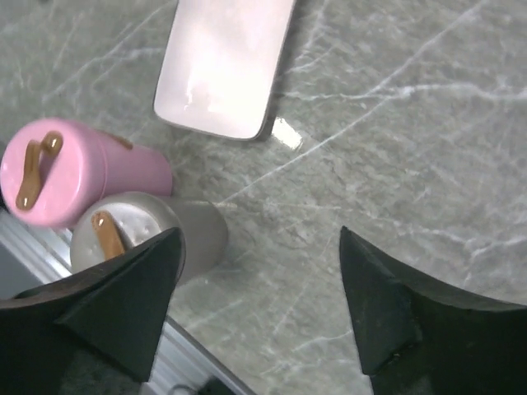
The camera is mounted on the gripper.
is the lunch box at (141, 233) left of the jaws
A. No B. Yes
B.
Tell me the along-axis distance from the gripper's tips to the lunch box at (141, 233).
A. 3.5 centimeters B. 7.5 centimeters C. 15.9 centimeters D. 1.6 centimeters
B.
